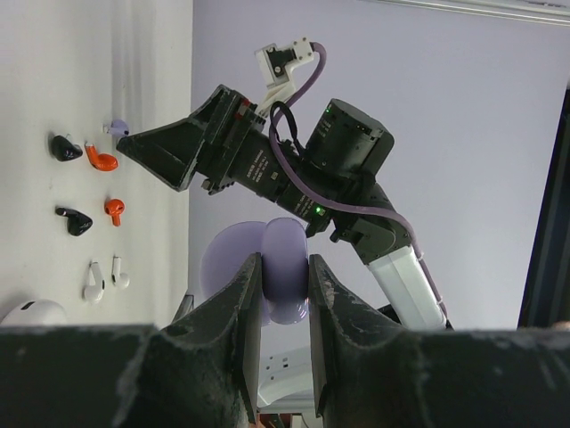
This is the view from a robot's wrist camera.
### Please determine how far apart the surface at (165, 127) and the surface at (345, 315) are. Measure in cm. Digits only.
28.0

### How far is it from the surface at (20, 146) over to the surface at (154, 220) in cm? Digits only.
29.5

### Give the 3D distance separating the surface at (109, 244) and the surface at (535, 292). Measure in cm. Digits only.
252.2

